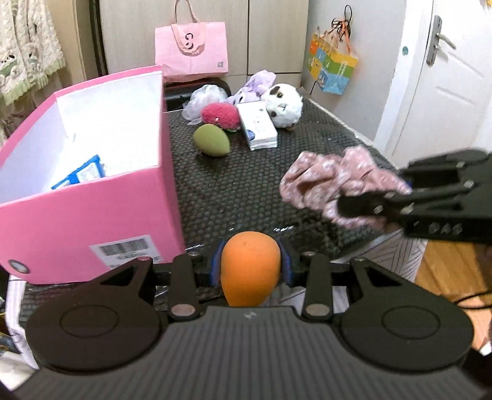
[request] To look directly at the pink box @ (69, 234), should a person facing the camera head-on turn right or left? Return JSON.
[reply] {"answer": "right"}
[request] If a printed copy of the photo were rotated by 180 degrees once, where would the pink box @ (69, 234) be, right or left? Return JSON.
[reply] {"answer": "right"}
